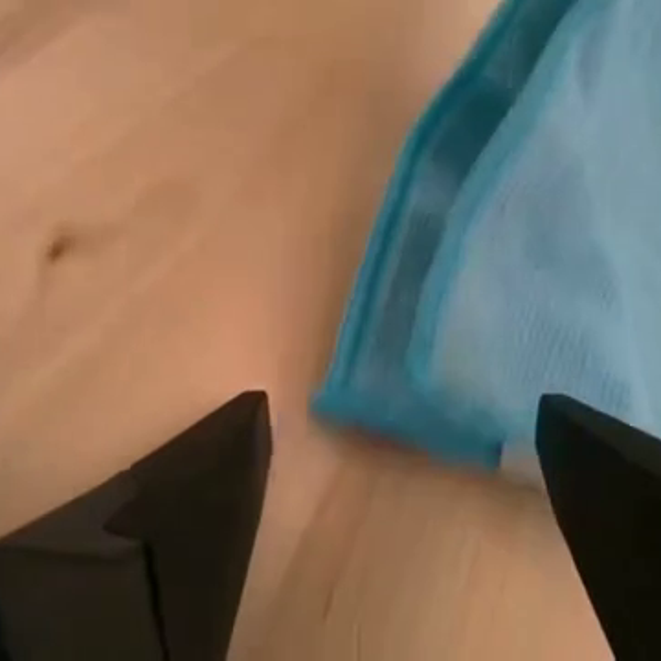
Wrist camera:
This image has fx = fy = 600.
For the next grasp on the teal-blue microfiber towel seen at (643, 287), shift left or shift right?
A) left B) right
B)
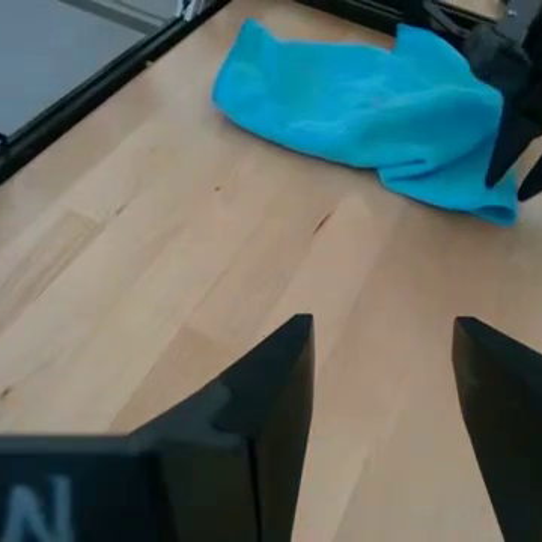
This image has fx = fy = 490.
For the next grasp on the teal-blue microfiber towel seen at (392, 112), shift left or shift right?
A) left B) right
B)
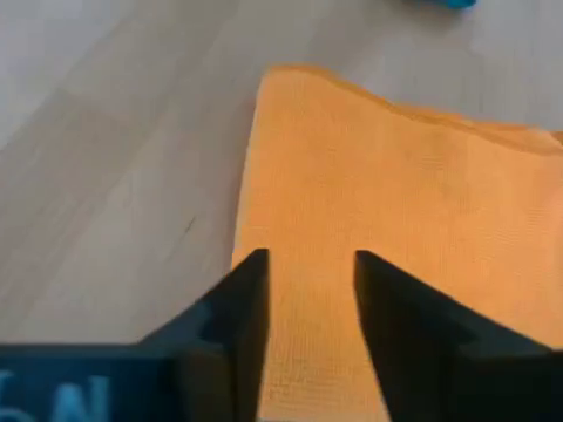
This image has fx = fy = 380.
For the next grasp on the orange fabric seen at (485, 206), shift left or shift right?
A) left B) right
B)
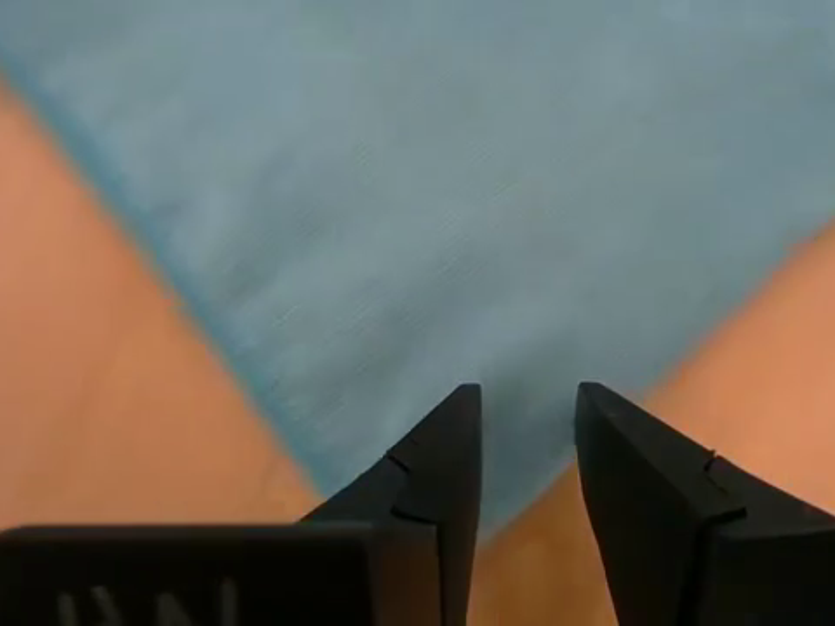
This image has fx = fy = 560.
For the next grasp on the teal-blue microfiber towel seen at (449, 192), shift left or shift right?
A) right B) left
B)
